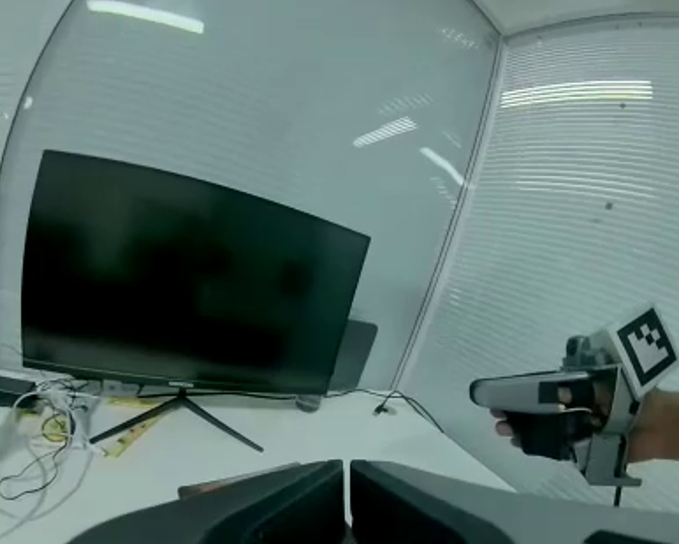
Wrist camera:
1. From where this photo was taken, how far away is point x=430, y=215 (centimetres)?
About 90.6 cm.
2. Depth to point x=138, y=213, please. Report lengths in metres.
About 0.371 m.
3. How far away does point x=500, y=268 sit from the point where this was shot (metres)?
About 0.780 m.
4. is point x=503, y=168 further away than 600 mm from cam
Yes.
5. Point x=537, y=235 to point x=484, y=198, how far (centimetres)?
About 25.7 cm.
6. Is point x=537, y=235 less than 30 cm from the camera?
No.
